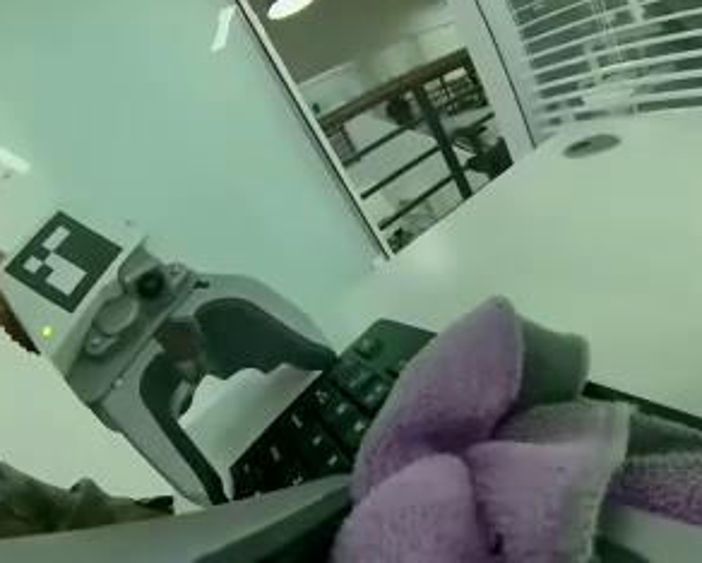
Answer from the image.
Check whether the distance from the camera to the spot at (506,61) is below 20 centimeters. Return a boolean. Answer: false
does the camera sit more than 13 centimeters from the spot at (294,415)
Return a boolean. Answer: true
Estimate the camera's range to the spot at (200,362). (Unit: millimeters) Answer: Around 253 millimeters.
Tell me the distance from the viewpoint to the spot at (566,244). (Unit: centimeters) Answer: The depth is 22.3 centimeters.
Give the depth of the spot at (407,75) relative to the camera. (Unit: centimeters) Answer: It's roughly 172.1 centimeters from the lens.
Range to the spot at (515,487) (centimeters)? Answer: The depth is 6.4 centimeters.
